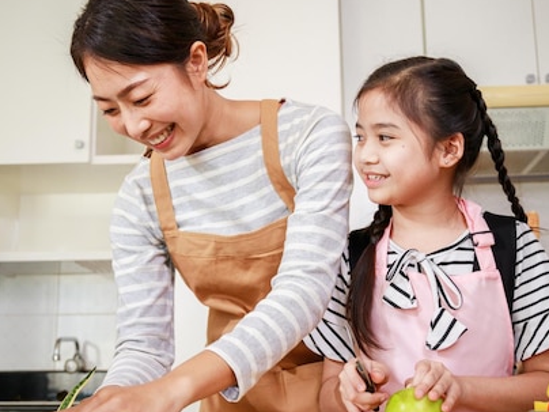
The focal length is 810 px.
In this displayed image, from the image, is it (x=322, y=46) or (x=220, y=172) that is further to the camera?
(x=322, y=46)

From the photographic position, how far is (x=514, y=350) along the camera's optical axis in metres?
1.12

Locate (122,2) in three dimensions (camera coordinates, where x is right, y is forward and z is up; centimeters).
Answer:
(-20, 105, 26)

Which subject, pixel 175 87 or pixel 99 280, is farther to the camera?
pixel 99 280

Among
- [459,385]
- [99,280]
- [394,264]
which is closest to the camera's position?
[459,385]

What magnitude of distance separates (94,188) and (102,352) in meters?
0.57

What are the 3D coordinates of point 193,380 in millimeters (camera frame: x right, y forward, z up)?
(-79, 786, -169)

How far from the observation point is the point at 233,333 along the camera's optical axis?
0.86 meters

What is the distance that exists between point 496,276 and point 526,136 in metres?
1.37

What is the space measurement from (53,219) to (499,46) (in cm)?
162

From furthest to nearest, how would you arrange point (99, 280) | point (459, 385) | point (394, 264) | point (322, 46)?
1. point (99, 280)
2. point (322, 46)
3. point (394, 264)
4. point (459, 385)

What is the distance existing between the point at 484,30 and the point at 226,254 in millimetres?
1618

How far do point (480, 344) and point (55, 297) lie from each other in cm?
203

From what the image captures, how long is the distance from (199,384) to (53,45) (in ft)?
6.69

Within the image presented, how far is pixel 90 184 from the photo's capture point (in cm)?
279

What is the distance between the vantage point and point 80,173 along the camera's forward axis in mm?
2650

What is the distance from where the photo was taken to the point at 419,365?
882 mm

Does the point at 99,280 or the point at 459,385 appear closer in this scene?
the point at 459,385

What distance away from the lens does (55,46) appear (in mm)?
2600

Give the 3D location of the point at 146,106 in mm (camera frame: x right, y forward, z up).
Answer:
(-165, 1045, 127)

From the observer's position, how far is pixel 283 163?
46.4 inches

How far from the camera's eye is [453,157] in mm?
1224

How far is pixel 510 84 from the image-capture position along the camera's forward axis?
8.14 ft
